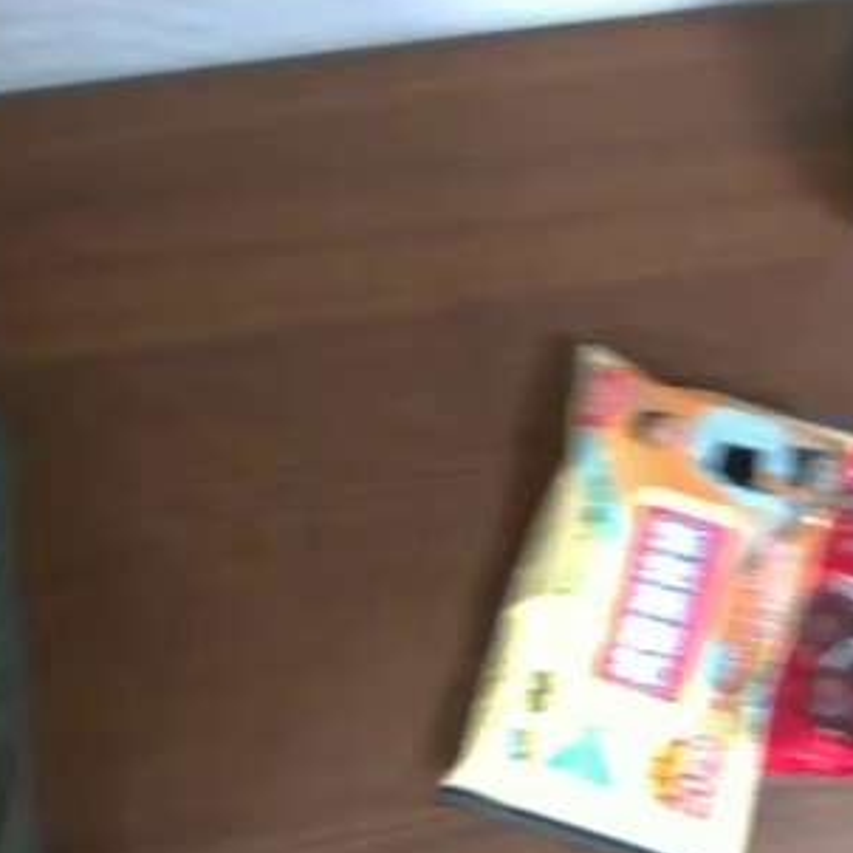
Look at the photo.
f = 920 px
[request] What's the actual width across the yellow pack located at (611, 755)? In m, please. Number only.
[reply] 0.128
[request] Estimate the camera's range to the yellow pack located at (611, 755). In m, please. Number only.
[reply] 0.409
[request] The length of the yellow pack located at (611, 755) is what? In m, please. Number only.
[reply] 0.211
